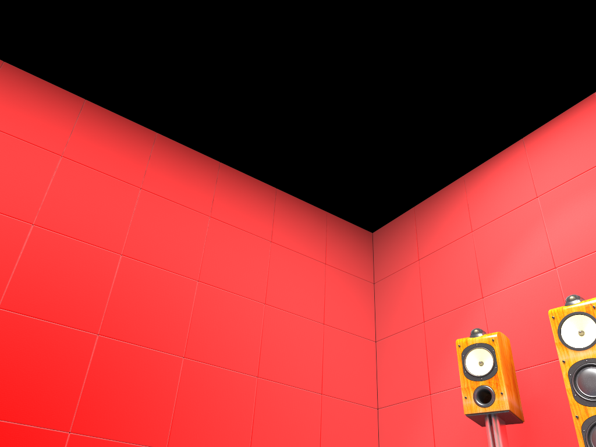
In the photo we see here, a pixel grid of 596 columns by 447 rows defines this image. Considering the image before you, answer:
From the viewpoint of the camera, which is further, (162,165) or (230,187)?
(230,187)

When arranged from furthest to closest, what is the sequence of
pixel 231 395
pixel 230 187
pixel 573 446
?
pixel 230 187, pixel 231 395, pixel 573 446

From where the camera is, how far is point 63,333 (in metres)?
2.68

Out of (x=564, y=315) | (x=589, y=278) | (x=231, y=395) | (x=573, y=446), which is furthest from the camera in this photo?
(x=231, y=395)

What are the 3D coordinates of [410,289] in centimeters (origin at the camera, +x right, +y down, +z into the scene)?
(84, 49, 383)

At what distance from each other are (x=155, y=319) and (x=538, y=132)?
2682mm

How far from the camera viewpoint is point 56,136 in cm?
315

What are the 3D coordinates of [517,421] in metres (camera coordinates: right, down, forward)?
(1.01, 0.91, 2.37)

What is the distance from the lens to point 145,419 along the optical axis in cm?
272

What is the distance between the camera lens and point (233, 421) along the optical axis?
300cm

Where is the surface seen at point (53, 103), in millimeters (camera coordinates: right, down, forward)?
(-1534, -752, 3244)

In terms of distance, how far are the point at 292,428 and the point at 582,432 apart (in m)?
1.75

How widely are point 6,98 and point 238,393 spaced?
224 centimetres

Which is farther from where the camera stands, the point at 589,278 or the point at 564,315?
the point at 589,278

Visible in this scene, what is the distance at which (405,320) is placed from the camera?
3.76m

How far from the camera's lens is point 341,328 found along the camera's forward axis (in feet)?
12.5

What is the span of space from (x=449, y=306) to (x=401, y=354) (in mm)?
512

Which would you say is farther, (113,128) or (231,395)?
(113,128)

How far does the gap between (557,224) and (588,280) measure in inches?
15.8

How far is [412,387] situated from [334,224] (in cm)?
143

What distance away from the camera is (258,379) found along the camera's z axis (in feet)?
10.6

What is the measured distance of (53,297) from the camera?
272 centimetres

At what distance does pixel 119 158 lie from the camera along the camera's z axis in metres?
3.34
